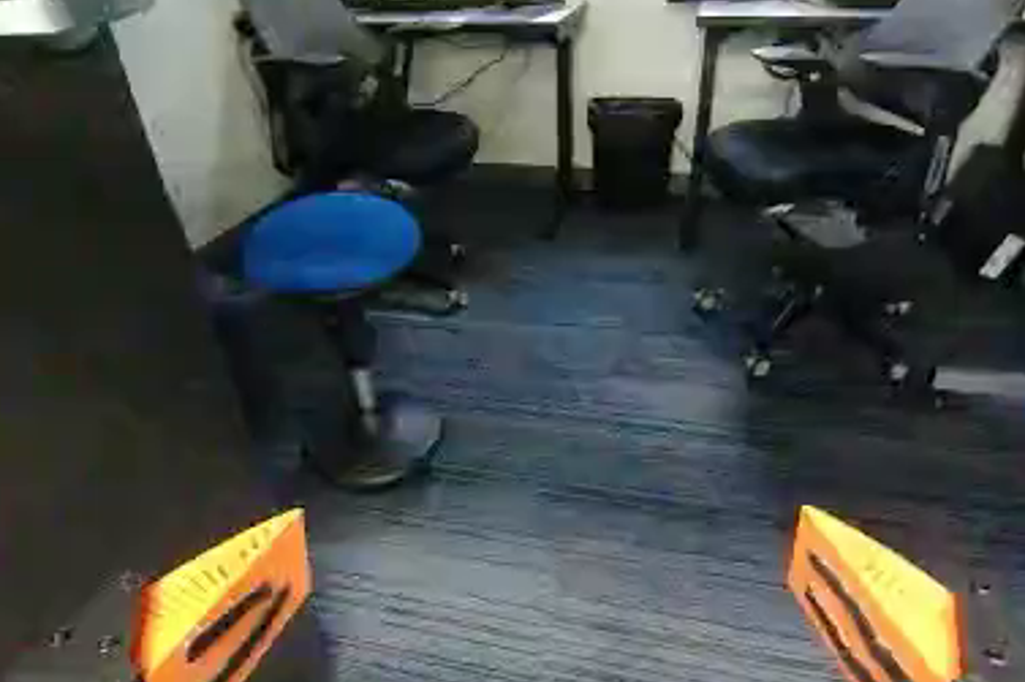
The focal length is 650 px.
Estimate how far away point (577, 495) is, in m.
1.383
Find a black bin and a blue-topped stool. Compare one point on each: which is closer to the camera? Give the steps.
Black bin: pixel (634, 148), depth ≈ 256.3 cm
Blue-topped stool: pixel (333, 245), depth ≈ 113.6 cm
Depths: 113.6 < 256.3
Closer: blue-topped stool
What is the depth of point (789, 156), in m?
1.513
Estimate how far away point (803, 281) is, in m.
1.847
